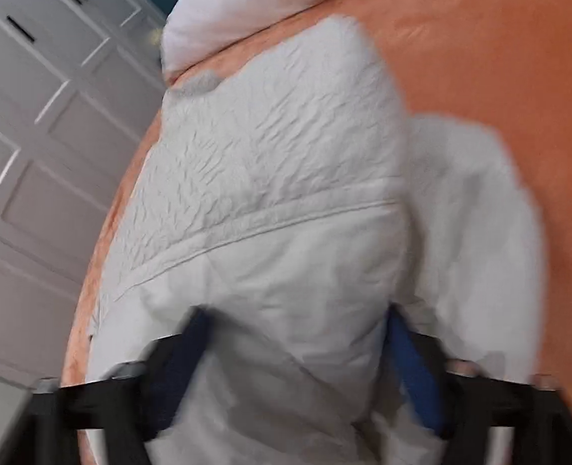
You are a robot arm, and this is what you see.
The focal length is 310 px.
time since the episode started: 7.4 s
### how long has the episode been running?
it's been running for 7.4 seconds.

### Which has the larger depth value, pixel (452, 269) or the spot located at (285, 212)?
pixel (452, 269)

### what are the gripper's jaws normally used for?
they're used for grabbing and holding onto things.

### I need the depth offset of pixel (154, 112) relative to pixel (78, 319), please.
1.011m

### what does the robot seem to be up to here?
handling or folding fabric

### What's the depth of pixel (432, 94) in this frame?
0.299m

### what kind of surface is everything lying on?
it's on a flat orange-brown surface.

